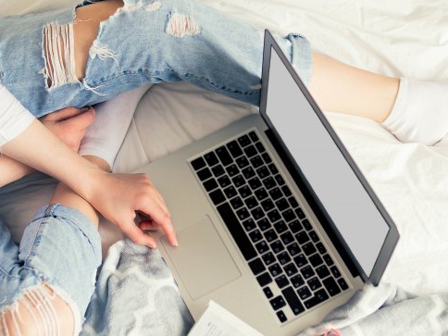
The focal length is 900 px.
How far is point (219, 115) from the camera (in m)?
1.408
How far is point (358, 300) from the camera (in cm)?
125.0
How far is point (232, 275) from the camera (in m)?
1.295
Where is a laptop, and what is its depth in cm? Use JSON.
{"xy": [272, 214], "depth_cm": 132.6}
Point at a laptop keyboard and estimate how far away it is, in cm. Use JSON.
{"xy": [269, 227], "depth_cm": 131.9}
